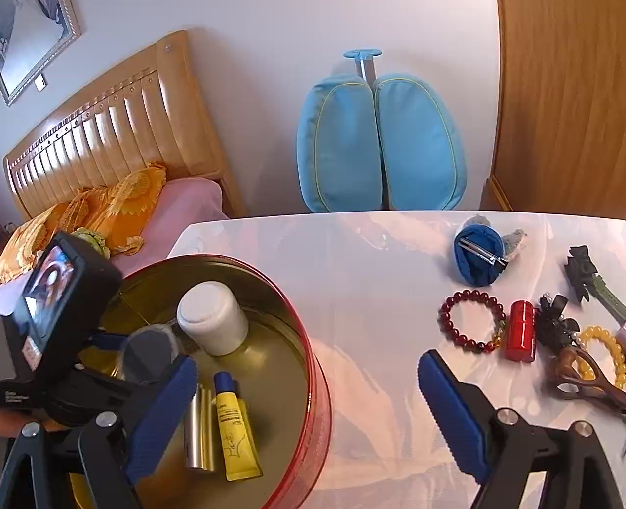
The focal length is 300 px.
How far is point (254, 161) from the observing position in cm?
119.3

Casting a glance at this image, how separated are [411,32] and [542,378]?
3.265 ft

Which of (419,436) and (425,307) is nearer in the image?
(419,436)

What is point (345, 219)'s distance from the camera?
401 millimetres

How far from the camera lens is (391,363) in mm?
250

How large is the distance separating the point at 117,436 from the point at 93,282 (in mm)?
101

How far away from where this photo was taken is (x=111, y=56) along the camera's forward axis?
2.749ft

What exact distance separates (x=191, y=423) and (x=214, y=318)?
9.7cm

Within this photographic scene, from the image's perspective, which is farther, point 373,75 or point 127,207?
point 127,207

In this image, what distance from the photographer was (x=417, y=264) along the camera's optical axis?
32.5cm

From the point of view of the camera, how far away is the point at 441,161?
675 mm

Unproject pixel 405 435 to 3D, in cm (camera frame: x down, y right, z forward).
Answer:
(14.3, 7.5, 20.2)

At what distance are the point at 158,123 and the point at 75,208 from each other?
0.581 meters

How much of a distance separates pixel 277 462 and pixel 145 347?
158mm

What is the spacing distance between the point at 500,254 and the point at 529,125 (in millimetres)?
727

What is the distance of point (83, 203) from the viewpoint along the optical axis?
1.080 meters

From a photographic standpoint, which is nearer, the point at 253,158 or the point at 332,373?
the point at 332,373

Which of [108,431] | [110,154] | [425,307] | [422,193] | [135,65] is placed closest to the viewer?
[108,431]

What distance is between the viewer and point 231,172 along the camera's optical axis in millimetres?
1227

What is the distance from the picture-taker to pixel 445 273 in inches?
12.12

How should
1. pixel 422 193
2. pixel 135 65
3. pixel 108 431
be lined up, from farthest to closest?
1. pixel 135 65
2. pixel 422 193
3. pixel 108 431

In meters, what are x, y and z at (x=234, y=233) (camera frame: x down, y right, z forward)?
(-0.030, -0.113, 0.426)

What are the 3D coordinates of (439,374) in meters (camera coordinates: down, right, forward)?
(0.042, 0.045, 0.094)
